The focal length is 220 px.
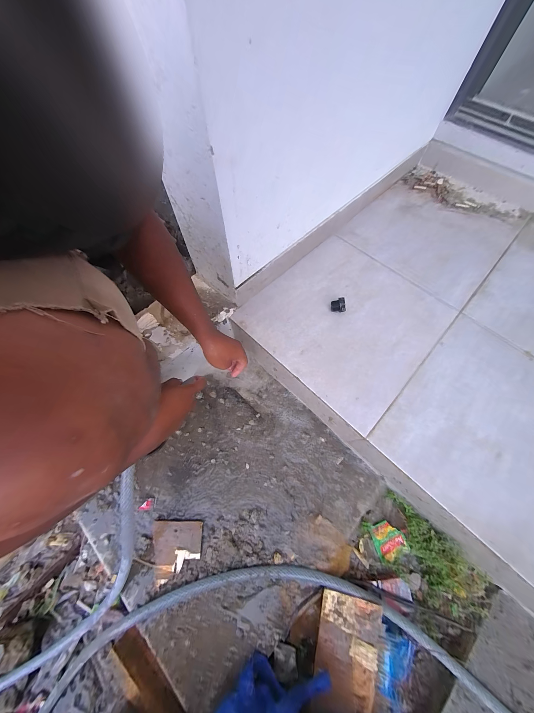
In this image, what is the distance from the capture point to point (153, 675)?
1.425 feet

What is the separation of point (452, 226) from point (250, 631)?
3.721 ft

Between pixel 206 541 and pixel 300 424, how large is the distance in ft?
1.06

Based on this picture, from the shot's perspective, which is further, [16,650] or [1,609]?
[1,609]

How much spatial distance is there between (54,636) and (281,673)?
51.6 cm

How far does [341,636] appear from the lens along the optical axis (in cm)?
42.5

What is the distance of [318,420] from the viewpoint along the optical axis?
1.939 feet

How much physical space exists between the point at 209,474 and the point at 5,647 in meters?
0.49

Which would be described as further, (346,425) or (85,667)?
(85,667)

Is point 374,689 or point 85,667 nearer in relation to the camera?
point 374,689

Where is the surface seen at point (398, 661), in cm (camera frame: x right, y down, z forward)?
(24.9, 57.4, 42.4)

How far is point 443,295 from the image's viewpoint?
0.57 meters

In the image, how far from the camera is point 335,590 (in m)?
0.45

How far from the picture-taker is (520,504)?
389mm

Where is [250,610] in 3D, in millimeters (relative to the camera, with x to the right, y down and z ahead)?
(-33, 495, 438)

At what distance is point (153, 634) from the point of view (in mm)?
429

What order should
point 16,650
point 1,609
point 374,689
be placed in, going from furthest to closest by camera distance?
1. point 1,609
2. point 16,650
3. point 374,689

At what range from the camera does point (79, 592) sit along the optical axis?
0.53 meters

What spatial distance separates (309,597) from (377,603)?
5.30 inches

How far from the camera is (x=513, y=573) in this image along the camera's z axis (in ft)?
1.17

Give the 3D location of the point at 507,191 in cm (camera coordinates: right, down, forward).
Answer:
(78.0, -53.5, 72.8)

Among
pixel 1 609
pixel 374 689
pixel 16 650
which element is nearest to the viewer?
pixel 374 689

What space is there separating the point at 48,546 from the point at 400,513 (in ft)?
2.82
